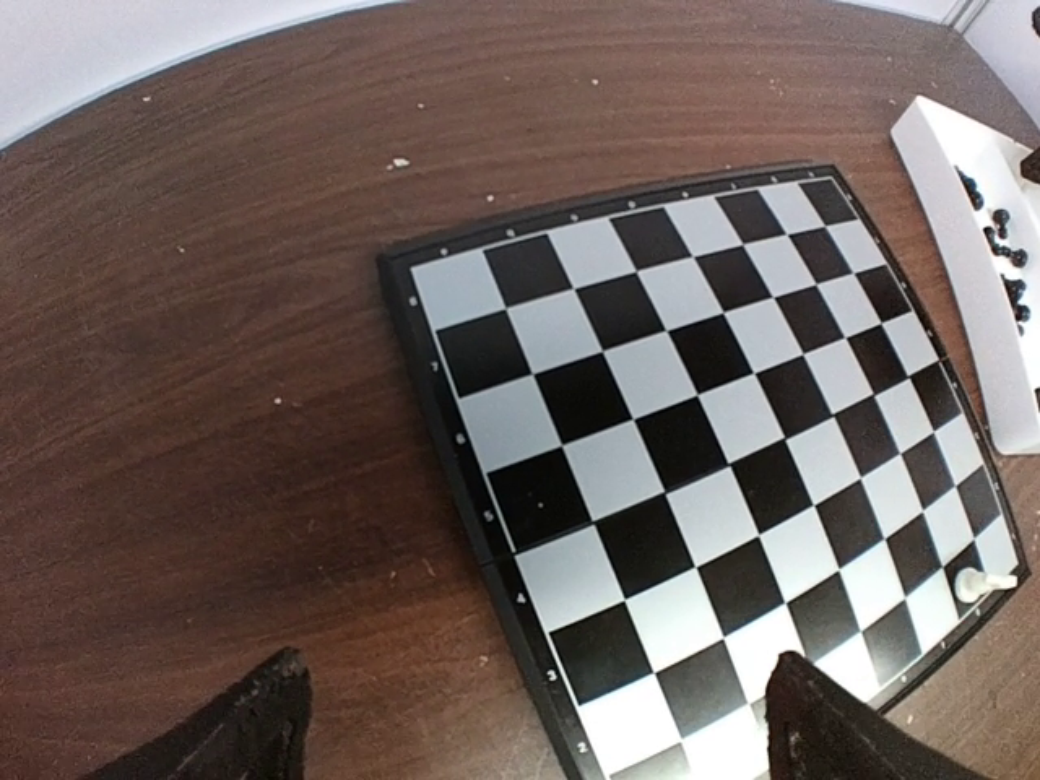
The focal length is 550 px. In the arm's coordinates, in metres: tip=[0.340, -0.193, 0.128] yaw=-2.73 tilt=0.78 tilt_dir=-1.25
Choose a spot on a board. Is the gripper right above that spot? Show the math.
Board: pixel (706, 431)
Going straight down, the gripper lands at: (512, 645)
Gap right in the image ≈ 0.078 m
Gap up in the image ≈ 0.085 m
Image right, in the arm's axes = (cos(yaw), sin(yaw)) = (cos(-2.73), sin(-2.73)) = (-0.916, -0.400)
Image up, in the arm's axes = (-sin(yaw), cos(yaw)) = (0.400, -0.916)
Move = gap right × image right + gap up × image up = 0.078 × (-0.916, -0.400) + 0.085 × (0.400, -0.916) = (-0.037, -0.109) m
Target = tip + move = (0.340, -0.193) + (-0.037, -0.109) = (0.303, -0.302) m
Length of the move = √((-0.037)² + (-0.109)²) = 0.115 m
Lined up (within 0.02 m)? 0.115 ≥ 0.02, so no
